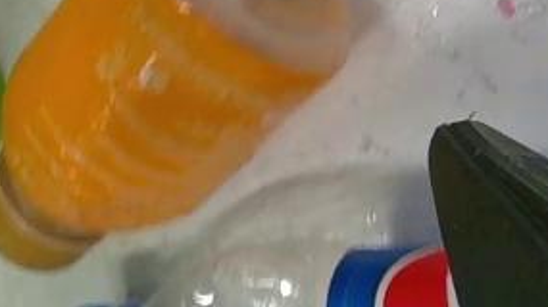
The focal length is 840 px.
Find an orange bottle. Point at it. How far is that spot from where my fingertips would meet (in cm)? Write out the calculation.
Where the fingertips would meet: pixel (200, 133), depth ~ 14.9 cm
Orange bottle: pixel (191, 41), depth ~ 17.6 cm
Forward = object depth - fingertip depth = 17.6 - 14.9 = 2.7 cm
Right of the fingertips ~ -0.2 cm
Down from the fingertips ~ -1.6 cm
Straight-line distance = sqrt(forward**2 + right**2 + down**2) = sqrt(2.7**2 + (-0.2)**2 + (-1.6)**2) = 3.1 cm
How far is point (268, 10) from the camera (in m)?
0.185
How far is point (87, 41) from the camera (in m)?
0.190
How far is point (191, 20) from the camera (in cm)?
17.4
